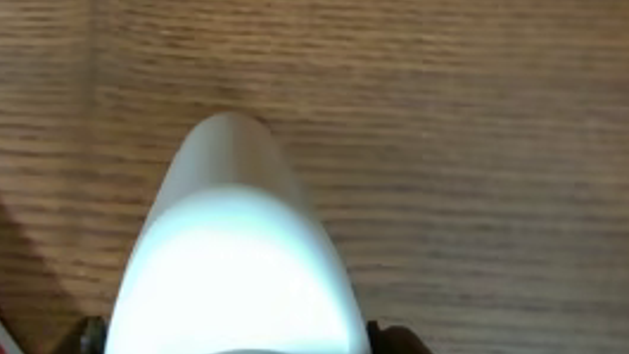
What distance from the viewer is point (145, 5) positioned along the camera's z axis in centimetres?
16.7

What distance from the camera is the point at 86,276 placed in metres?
0.176

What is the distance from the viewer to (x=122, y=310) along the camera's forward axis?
0.290ft

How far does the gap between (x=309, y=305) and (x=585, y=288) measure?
0.124m

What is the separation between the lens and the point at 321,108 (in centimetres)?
17.7

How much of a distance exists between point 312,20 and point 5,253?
0.087 m

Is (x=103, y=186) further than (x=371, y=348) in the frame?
Yes

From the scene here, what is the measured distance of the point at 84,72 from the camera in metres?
0.168

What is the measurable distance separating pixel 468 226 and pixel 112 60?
9.1 centimetres

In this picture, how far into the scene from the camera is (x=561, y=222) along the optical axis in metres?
0.189

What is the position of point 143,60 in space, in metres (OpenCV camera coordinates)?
(-0.038, -0.026, 0.169)

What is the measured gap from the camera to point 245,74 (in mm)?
173

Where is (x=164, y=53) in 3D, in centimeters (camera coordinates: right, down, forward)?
(-3.4, -2.8, 16.9)

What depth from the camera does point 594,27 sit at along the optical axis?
0.599ft

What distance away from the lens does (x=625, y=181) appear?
0.623 ft

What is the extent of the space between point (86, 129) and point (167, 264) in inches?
3.59

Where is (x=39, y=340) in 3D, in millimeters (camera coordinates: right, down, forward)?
(-63, 37, 177)

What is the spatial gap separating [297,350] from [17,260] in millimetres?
109
